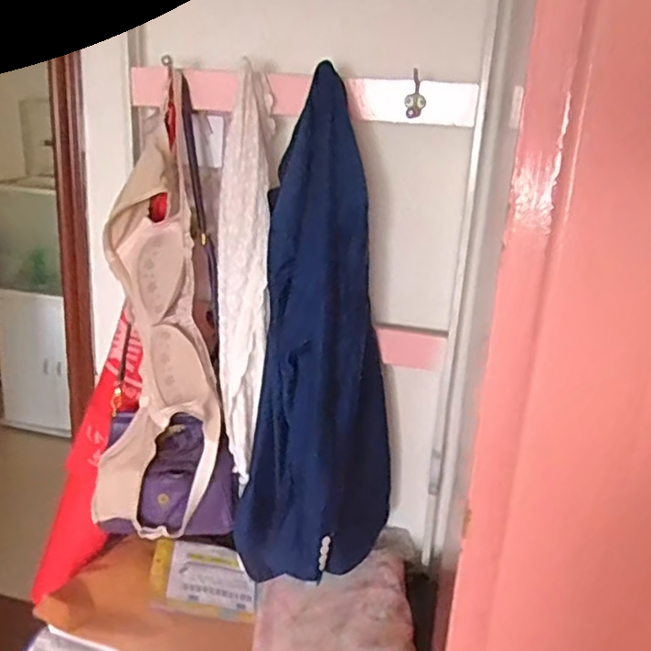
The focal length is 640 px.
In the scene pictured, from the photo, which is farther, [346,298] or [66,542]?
[66,542]

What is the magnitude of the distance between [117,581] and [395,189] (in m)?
0.79

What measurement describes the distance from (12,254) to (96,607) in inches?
77.75

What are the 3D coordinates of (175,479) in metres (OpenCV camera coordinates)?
(-0.240, 0.246, 1.030)

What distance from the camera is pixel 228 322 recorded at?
1.02 metres

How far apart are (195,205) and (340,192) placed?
257 mm

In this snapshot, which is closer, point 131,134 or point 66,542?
point 131,134

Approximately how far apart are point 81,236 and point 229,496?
556 millimetres

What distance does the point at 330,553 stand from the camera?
39.20 inches

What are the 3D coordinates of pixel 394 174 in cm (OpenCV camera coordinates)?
(10.4, -22.8, 97.3)

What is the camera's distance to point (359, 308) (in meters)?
1.01

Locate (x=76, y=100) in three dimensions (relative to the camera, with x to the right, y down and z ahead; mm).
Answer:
(-426, -385, 1102)

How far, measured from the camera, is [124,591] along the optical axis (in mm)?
1064

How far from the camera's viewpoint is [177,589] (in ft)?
3.48

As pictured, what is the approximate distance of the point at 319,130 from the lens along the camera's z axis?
35.54 inches

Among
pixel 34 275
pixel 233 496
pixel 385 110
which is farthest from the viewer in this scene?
pixel 34 275

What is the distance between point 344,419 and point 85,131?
66.8cm

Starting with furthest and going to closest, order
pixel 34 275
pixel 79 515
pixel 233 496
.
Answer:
1. pixel 34 275
2. pixel 79 515
3. pixel 233 496

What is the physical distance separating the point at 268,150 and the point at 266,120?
0.06 metres

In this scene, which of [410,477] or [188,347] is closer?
[188,347]

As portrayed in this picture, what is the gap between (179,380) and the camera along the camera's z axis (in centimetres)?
103.5

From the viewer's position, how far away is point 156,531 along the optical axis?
1.01 m

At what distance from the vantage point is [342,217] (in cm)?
93.6
